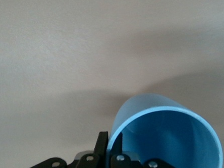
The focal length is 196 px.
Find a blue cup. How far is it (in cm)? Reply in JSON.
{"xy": [171, 143], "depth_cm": 20.2}
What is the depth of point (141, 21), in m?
0.249
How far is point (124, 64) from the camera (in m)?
0.257
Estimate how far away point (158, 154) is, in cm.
20.5
